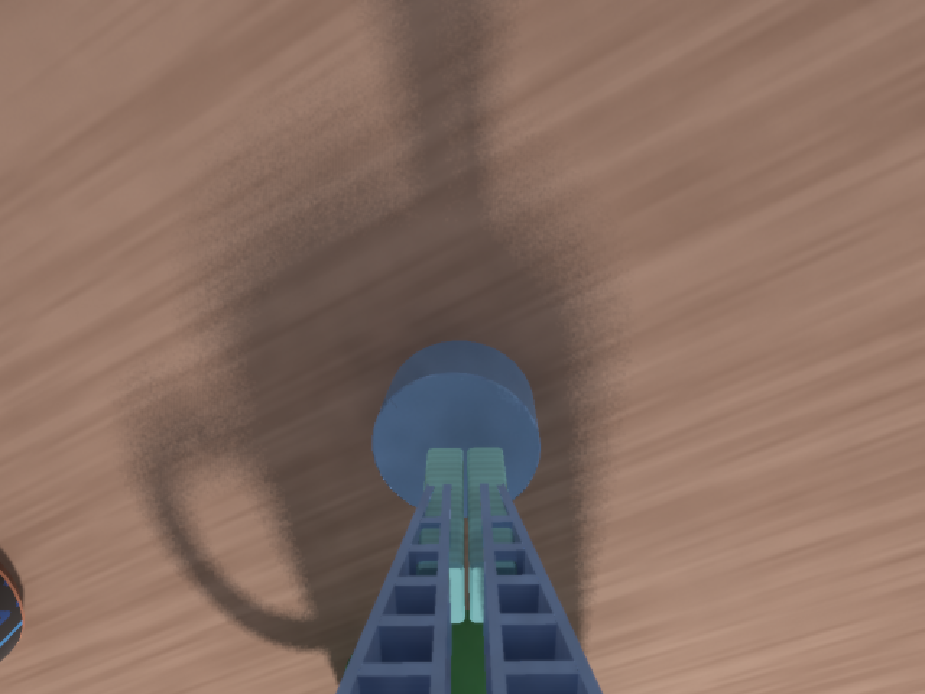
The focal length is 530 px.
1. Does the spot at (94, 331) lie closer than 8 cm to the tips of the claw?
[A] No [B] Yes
A
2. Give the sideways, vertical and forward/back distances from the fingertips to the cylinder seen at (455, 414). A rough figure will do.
0 cm to the left, 1 cm up and 1 cm forward
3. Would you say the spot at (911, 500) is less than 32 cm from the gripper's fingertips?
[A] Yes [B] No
A
